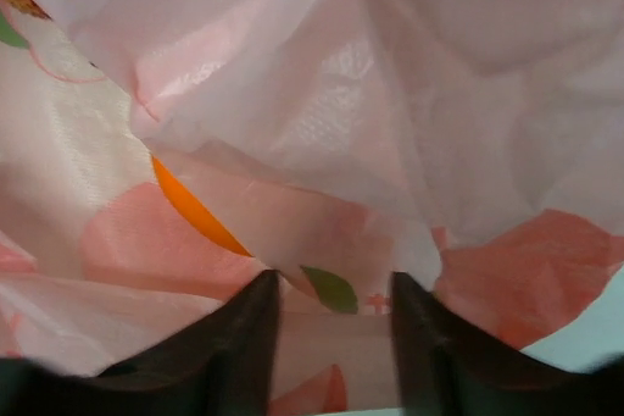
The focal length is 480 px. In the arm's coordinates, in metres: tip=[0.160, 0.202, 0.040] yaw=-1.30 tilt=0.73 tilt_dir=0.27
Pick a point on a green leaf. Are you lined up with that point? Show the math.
Green leaf: at (334, 290)
Going straight down, the gripper lands at: (335, 268)
Gap right in the image ~ 0.000 m
Gap up in the image ~ -0.008 m
Image right, in the arm's axes = (cos(yaw), sin(yaw)) = (cos(-1.30), sin(-1.30)) = (0.267, -0.964)
Image up, in the arm's axes = (-sin(yaw), cos(yaw)) = (0.964, 0.267)
Move = gap right * image right + gap up * image up = 0.000 * (0.267, -0.964) + (-0.008) * (0.964, 0.267) = (-0.008, -0.002) m
New position = tip + move = (0.160, 0.202) + (-0.008, -0.002) = (0.152, 0.200) m
Length of the move = sqrt((-0.008)**2 + (-0.002)**2) = 0.008 m
Lined up (within 0.02 m)? 0.008 < 0.02, so yes
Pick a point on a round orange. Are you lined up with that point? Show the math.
Round orange: at (183, 199)
Going straight down, the gripper lands at: (335, 268)
Gap right in the image ~ -0.050 m
Gap up in the image ~ 0.025 m
Image right, in the arm's axes = (cos(yaw), sin(yaw)) = (cos(-1.30), sin(-1.30)) = (0.267, -0.964)
Image up, in the arm's axes = (-sin(yaw), cos(yaw)) = (0.964, 0.267)
Move = gap right * image right + gap up * image up = -0.050 * (0.267, -0.964) + 0.025 * (0.964, 0.267) = (0.011, 0.055) m
New position = tip + move = (0.160, 0.202) + (0.011, 0.055) = (0.171, 0.257) m
Length of the move = sqrt(0.011**2 + 0.055**2) = 0.056 m
Lined up (within 0.02 m)? 0.056 >= 0.02, so no
